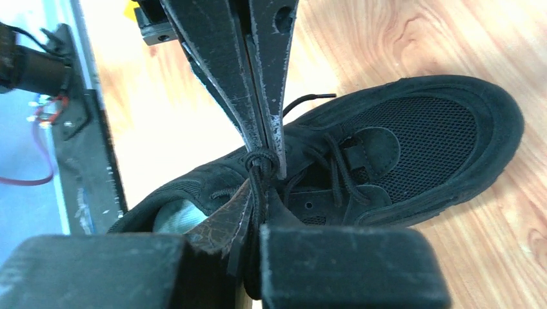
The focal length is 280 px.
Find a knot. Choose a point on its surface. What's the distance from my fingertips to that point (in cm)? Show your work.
Where the fingertips would meet: pixel (259, 186), depth ≈ 14.9 cm
Knot: pixel (262, 154), depth ≈ 12.5 cm
Forward = object depth − fingertip depth = 12.5 − 14.9 = -2.4 cm
Right of the fingertips ≈ 0.2 cm
Down from the fingertips ≈ -1.7 cm
Straight-line distance = √(forward² + right² + down²) = √((-2.4)² + 0.2² + (-1.7)²) = 2.9 cm
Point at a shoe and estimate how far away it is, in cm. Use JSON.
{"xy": [401, 148], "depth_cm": 14.7}
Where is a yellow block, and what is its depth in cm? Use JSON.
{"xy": [126, 14], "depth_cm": 35.3}
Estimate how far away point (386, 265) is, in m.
0.031
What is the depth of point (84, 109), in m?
0.409
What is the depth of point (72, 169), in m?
0.417
